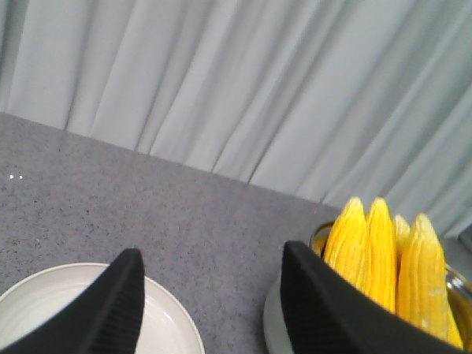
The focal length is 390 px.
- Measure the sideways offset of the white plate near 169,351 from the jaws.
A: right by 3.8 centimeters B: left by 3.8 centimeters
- B
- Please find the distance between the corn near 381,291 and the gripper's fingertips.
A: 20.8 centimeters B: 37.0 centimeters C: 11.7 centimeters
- B
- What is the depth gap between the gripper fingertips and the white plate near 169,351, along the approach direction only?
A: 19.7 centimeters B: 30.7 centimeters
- A
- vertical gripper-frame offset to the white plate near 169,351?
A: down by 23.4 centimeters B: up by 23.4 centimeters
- A
